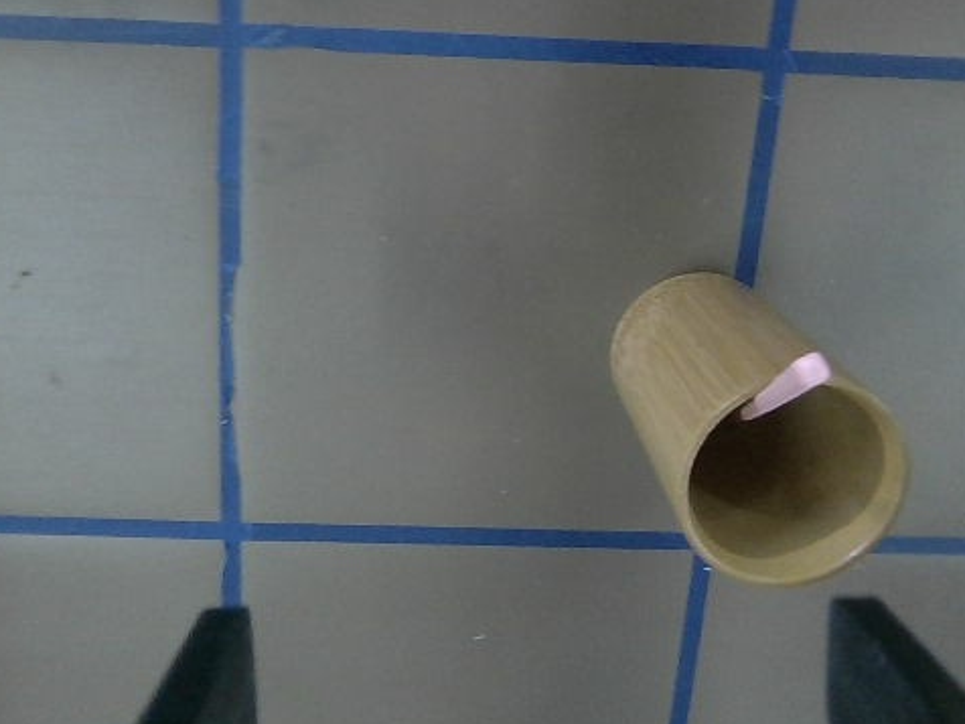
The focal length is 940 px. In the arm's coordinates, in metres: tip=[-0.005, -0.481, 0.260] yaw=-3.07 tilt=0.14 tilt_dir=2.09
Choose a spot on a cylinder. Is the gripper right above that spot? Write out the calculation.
Cylinder: pixel (706, 335)
Where the gripper would land: (455, 273)
Gap right in the picture: about 0.090 m
Gap up in the picture: about -0.011 m
Picture right, in the arm's axes = (cos(yaw), sin(yaw)) = (cos(-3.07), sin(-3.07)) = (-0.997, -0.072)
Picture up, in the arm's axes = (-sin(yaw), cos(yaw)) = (0.072, -0.997)
Move = gap right * picture right + gap up * picture up = 0.090 * (-0.997, -0.072) + (-0.011) * (0.072, -0.997) = (-0.091, 0.004) m
Goal = tip + move = (-0.005, -0.481) + (-0.091, 0.004) = (-0.096, -0.477) m
Length of the move = sqrt((-0.091)^2 + 0.004^2) = 0.091 m
Lined up (within 0.02 m)? 0.091 >= 0.02, so no
